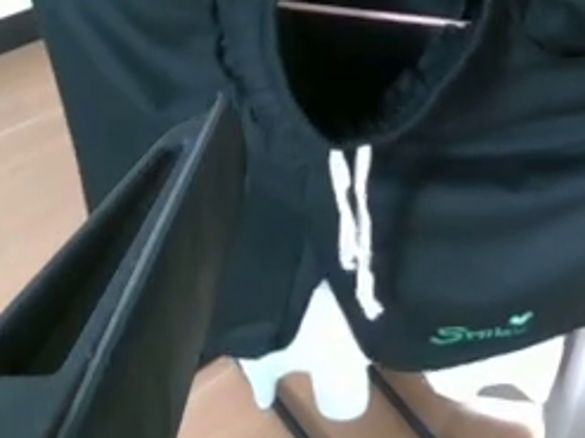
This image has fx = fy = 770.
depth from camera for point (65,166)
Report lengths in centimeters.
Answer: 178.5 centimeters
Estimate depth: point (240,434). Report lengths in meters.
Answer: 1.352 meters
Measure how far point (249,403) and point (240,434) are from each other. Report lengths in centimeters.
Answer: 5.2 centimeters
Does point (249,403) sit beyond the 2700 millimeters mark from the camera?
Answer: No
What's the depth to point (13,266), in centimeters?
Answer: 161.8 centimeters
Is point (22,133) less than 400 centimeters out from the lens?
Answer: Yes
